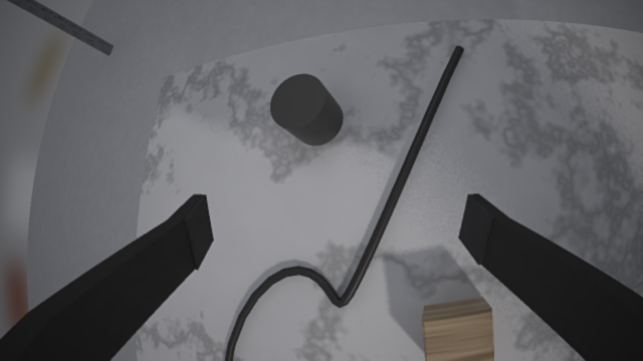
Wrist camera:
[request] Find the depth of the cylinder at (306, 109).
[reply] 7.4 inches
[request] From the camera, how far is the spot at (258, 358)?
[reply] 8.2 inches
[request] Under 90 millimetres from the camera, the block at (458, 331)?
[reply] no
